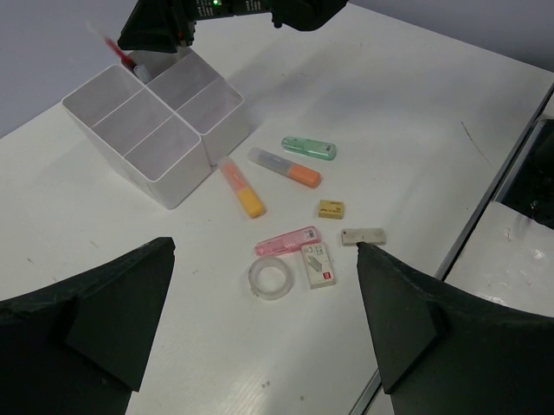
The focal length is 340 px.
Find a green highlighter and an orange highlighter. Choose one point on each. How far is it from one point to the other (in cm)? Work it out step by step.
Green highlighter: pixel (316, 149), depth ≈ 51.9 cm
Orange highlighter: pixel (248, 199), depth ≈ 47.1 cm
Gap across the image ≈ 12.6 cm
Depth gap = 51.9 − 47.1 = 4.8 cm
Distance = √(gap across the image² + depth gap²) = √(12.6² + 4.8²) = 13.5 cm
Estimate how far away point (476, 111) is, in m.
0.561
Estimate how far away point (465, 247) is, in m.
0.428
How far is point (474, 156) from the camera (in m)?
0.512
